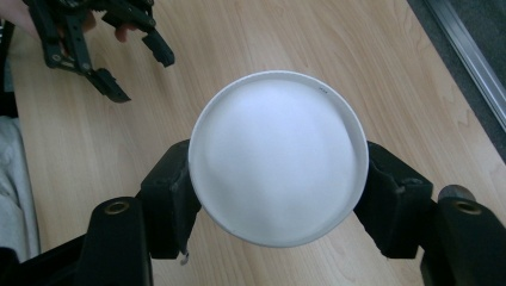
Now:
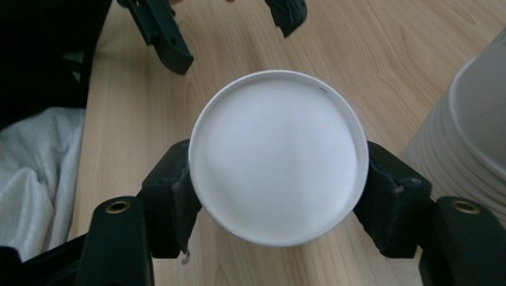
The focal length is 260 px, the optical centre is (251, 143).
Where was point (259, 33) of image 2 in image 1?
hidden
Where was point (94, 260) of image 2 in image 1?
on the gripper
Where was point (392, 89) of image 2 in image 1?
hidden
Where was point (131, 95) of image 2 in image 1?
[60, 113]
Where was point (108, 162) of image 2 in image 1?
[55, 172]
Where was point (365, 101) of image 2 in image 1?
hidden
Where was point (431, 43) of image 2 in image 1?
hidden
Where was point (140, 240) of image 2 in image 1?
on the gripper
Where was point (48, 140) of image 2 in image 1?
out of view
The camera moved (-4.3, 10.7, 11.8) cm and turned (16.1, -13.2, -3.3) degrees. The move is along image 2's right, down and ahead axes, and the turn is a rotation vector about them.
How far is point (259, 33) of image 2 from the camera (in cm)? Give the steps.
Same point in image 1: hidden, so can't triangulate
Depth ≈ 29.4 cm
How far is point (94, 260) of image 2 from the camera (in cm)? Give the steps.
Same point in image 1: it moves with the camera, so can't triangulate
Depth ≈ 5.2 cm
